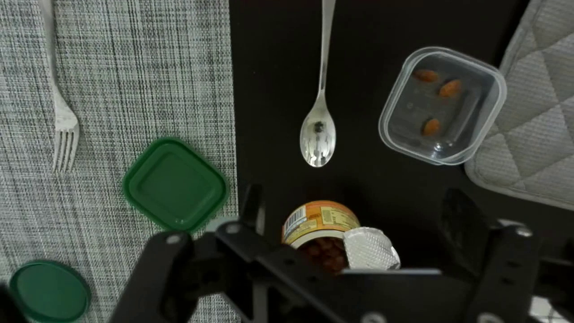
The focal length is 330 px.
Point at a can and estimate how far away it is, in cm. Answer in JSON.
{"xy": [321, 219], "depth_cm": 29.7}
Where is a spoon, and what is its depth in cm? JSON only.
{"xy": [317, 128], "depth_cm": 30.8}
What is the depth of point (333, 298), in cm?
7.5
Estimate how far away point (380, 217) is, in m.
0.34
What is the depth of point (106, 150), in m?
0.33
